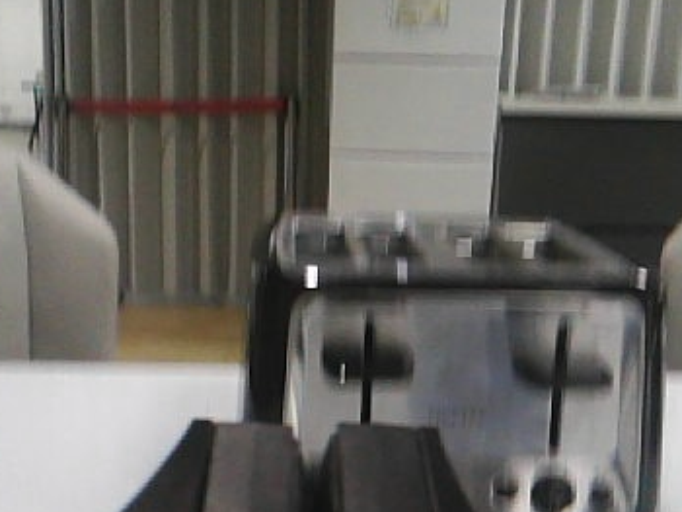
[request] distance from camera to the spot at pixel (642, 448), in centimetres? Answer in JSON.
[reply] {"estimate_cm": 58.4}
[request] distance from camera to the spot at pixel (113, 267), in centimetres? Answer in JSON.
[reply] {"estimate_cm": 165.7}
[request] distance from camera to the spot at pixel (306, 413), in centimetres? Answer in JSON.
[reply] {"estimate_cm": 57.5}
[request] distance from camera to the spot at pixel (20, 376), in centimetres? Answer in JSON.
[reply] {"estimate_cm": 89.5}
[request] distance from camera to the spot at pixel (90, 324), in centimetres? Answer in JSON.
[reply] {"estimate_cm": 164.5}
[request] distance from camera to the spot at pixel (612, 403), in centimetres? Answer in JSON.
[reply] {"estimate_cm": 57.8}
